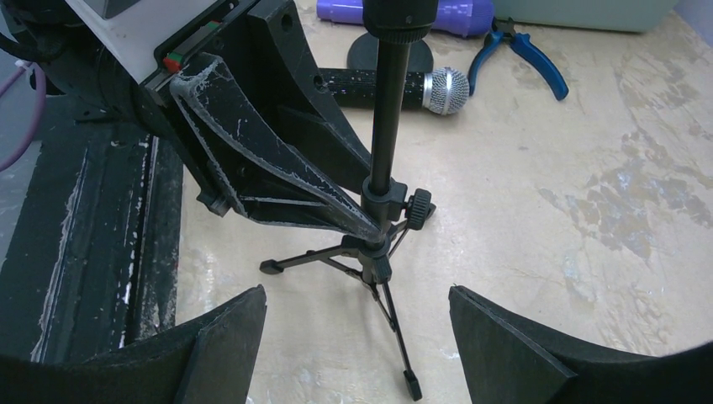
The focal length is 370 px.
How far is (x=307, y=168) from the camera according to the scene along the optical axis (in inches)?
6.74

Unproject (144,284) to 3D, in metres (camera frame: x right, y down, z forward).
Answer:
(-0.196, 0.070, 0.325)

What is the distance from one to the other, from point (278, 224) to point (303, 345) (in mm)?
141

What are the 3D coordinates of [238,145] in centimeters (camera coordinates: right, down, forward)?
(-5.2, -2.6, 15.3)

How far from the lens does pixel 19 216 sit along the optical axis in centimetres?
34.5

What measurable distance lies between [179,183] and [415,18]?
345 millimetres

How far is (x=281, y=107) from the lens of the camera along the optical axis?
18.4 centimetres

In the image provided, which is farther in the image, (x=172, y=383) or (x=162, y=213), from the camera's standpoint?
(x=162, y=213)

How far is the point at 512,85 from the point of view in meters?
0.454

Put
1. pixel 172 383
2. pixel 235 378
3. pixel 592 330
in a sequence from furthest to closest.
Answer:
pixel 592 330 > pixel 235 378 > pixel 172 383

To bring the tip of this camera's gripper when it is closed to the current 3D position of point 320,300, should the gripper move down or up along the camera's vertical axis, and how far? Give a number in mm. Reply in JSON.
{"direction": "down", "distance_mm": 46}

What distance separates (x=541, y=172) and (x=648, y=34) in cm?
31.9

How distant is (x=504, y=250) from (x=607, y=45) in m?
0.366

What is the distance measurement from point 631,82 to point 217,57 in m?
0.526

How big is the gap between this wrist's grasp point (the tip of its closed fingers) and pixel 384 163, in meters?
0.059

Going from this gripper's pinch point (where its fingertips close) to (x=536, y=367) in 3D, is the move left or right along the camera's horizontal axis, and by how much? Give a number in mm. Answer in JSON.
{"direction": "right", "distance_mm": 39}

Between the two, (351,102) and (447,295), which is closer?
(447,295)

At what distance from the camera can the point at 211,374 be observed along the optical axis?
0.091 meters

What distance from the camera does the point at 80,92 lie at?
0.201 meters

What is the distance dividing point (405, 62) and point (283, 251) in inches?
10.03

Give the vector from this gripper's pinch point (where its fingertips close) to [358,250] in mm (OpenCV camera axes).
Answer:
(-1, -8, 87)

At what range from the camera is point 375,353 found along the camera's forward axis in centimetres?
29.8

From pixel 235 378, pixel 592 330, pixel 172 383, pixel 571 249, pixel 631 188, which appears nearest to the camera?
pixel 172 383

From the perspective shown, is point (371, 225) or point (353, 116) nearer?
point (371, 225)

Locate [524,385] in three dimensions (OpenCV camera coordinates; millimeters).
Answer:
(36, 41, 82)

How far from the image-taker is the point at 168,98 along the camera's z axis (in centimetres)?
14.5

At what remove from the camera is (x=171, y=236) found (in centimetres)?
34.9
